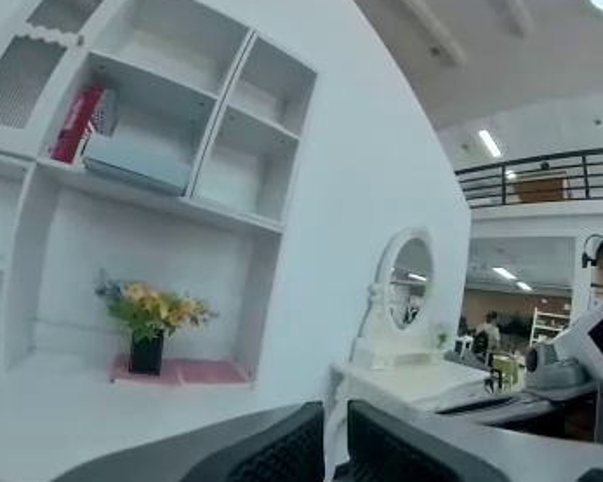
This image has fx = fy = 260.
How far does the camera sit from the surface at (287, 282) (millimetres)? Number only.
1096
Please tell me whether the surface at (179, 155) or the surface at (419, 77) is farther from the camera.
surface at (419, 77)
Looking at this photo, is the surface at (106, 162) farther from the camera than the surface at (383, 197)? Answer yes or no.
no
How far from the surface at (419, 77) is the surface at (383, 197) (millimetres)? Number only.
5168
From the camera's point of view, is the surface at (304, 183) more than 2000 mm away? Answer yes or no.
no
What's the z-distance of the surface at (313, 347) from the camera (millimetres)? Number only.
1162
